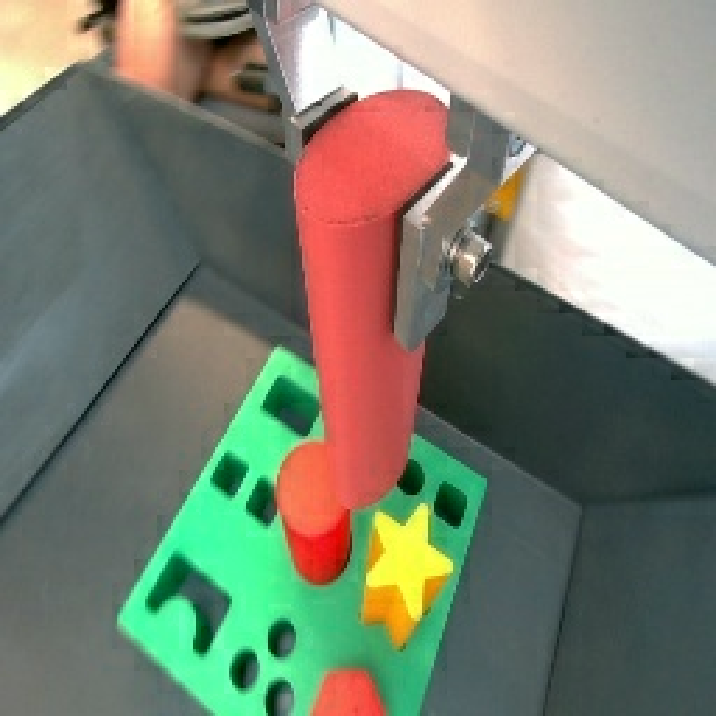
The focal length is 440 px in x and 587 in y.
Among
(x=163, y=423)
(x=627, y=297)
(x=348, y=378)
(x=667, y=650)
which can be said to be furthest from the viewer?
(x=163, y=423)

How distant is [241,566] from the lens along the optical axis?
36.1cm

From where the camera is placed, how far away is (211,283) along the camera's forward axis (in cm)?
55.0

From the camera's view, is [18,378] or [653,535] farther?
[18,378]

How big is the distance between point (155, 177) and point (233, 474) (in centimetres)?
29.8

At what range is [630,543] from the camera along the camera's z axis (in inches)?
15.19

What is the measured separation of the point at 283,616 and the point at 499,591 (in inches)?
7.90

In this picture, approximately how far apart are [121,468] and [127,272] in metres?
0.171

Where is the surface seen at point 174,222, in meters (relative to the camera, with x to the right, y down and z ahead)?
(-0.218, -0.127, 0.543)

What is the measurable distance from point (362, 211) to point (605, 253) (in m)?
0.387

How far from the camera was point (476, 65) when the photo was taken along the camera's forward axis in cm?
7.4

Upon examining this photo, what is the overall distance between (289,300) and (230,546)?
8.87 inches

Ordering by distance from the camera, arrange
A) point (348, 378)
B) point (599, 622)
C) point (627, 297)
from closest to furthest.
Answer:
point (348, 378) < point (599, 622) < point (627, 297)

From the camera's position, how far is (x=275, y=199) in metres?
0.459

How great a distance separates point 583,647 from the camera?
0.367 metres

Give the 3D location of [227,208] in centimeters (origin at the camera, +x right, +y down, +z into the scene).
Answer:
(-13.8, -12.7, 49.5)

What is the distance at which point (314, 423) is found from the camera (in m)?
0.419

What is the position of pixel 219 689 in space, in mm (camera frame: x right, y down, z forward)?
(-97, 186, 323)

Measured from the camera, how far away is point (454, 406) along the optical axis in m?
0.463

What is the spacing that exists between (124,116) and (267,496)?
1.228 ft

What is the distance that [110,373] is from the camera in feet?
1.588

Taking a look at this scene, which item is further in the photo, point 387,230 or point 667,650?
point 667,650

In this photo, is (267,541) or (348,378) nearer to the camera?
(348,378)
